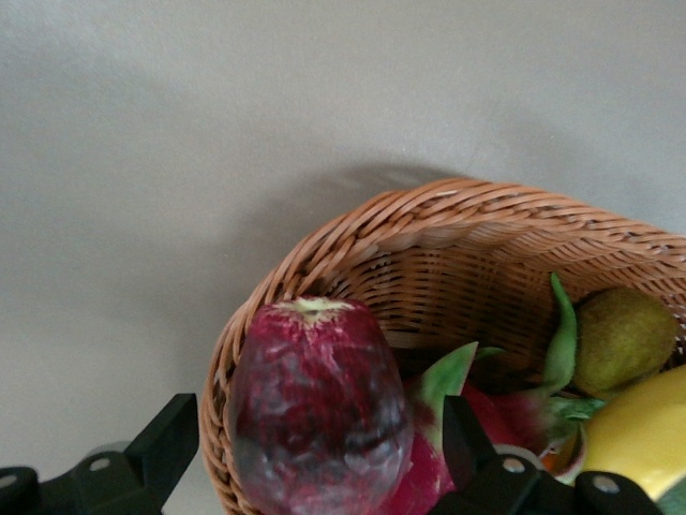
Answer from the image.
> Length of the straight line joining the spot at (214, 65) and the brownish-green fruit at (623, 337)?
0.265 metres
